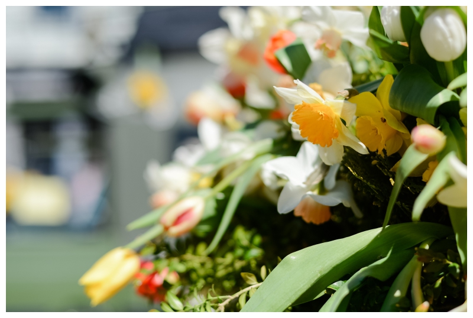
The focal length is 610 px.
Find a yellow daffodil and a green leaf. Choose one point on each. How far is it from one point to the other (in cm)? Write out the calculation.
Yellow daffodil: pixel (379, 120), depth ≈ 48.7 cm
Green leaf: pixel (334, 263), depth ≈ 46.4 cm
Offset in the image plane ≈ 11.7 cm
Depth offset = 48.7 − 46.4 = 2.3 cm
Total distance = √(offset in the image plane² + depth offset²) = √(11.7² + 2.3²) = 11.9 cm
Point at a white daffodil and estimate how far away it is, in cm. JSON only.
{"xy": [309, 184], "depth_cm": 56.0}
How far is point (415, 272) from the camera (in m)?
0.45
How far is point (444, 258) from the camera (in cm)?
44.5
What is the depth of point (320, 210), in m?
0.57
